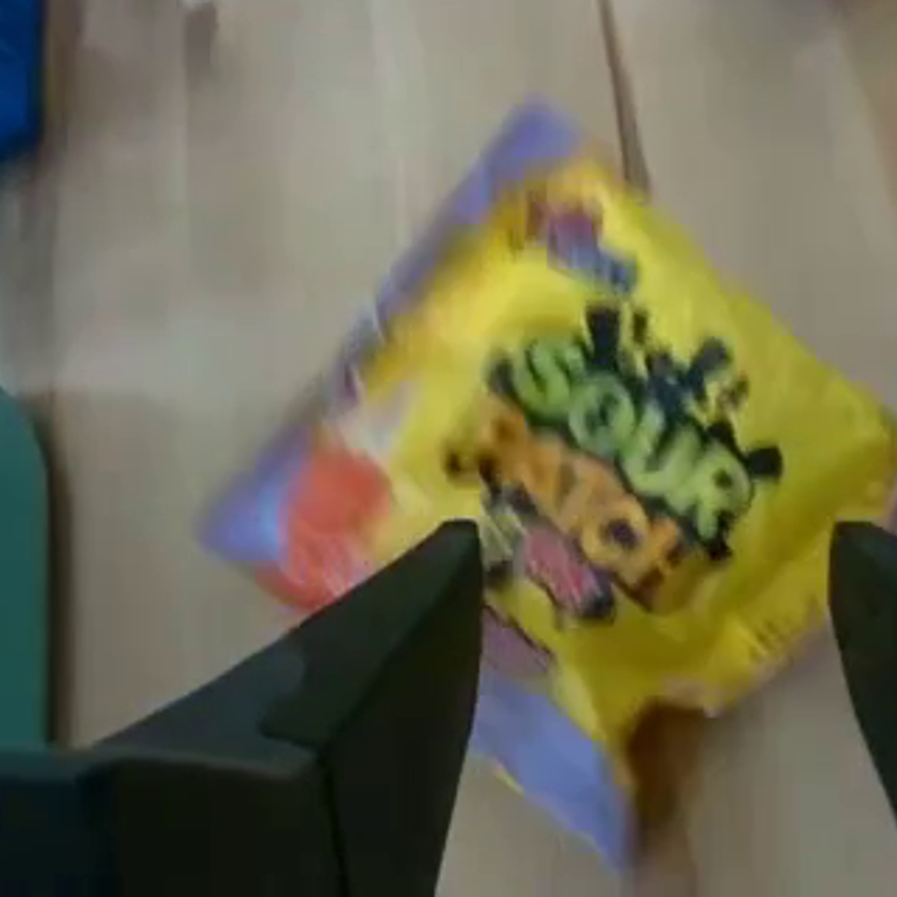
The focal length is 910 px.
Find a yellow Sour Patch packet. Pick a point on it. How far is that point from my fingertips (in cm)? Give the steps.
Where the fingertips would meet: pixel (661, 560), depth ≈ 11.0 cm
Yellow Sour Patch packet: pixel (578, 402), depth ≈ 11.7 cm
Forward = object depth - fingertip depth = 11.7 - 11.0 = 0.7 cm
Right of the fingertips ≈ -1.0 cm
Down from the fingertips ≈ -1.9 cm
Total distance = sqrt(forward^2 + right^2 + down^2) = sqrt(0.7^2 + (-1.0)^2 + (-1.9)^2) = 2.3 cm
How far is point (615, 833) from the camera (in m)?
0.113
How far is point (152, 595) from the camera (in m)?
0.152
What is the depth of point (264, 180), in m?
0.166
